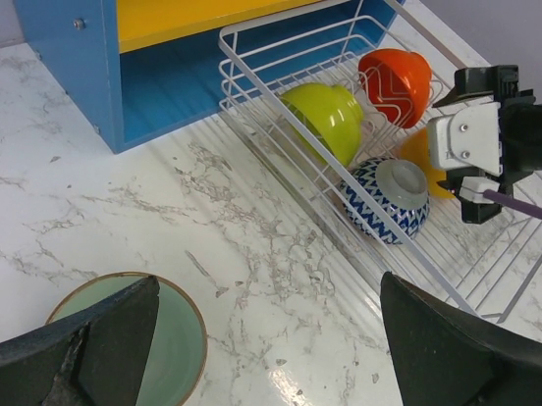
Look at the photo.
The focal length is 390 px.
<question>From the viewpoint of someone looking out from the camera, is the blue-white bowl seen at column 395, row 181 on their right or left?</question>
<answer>right</answer>
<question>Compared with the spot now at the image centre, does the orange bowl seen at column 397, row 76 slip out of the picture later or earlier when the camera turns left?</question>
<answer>earlier</answer>
